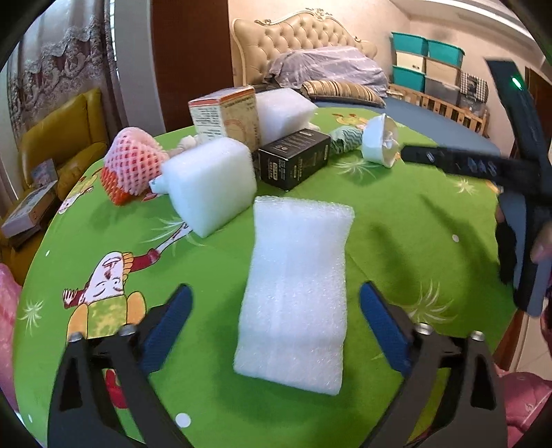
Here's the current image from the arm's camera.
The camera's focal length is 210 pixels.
Of the two, the spot at (391, 292) and the spot at (304, 208), which is closest to the camera? Tell me briefly. The spot at (304, 208), it seems.
If I'm looking through this camera, how far away is the spot at (436, 102) in cm? Tell me briefly. 199.5 centimeters from the camera.
Taking depth into account, what's the distance between the spot at (391, 292) and the spot at (344, 67) in cm? Answer in a sentence. The distance is about 200.4 centimeters.
Figure out whether the spot at (269, 131) or the spot at (177, 380) is nearer the camera. Tell me briefly. Looks like the spot at (177, 380).
quick check: the spot at (344, 67) or the spot at (364, 209) closer to cam? Tell me briefly. The spot at (364, 209), I think.
Estimate the real-world distance between the spot at (364, 209) and the spot at (304, 208). [cm] Tell me briefly. Approximately 11.2 centimeters.
